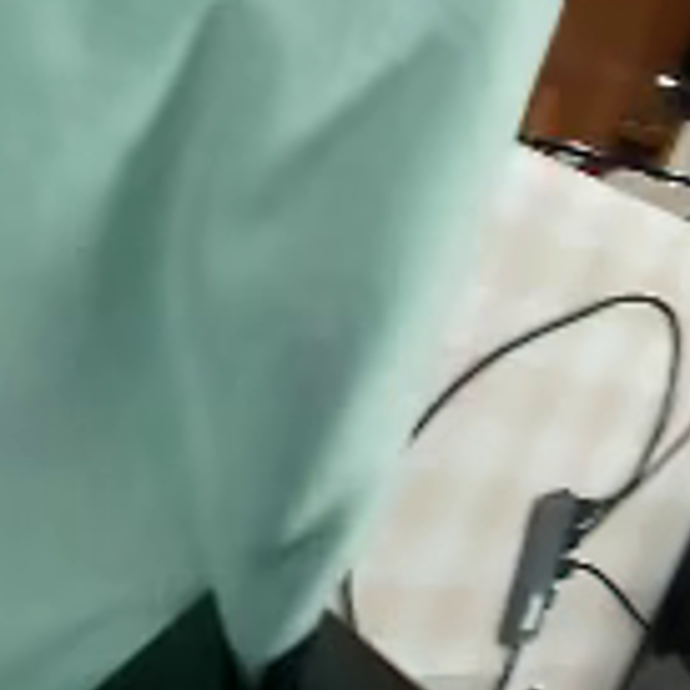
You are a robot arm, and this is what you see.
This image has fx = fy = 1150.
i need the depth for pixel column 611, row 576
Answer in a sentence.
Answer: That's 865 millimeters.
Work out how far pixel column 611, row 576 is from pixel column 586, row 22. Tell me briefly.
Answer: Close to 1178 millimeters.
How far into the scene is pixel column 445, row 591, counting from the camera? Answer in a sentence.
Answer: It's 712 millimeters away.
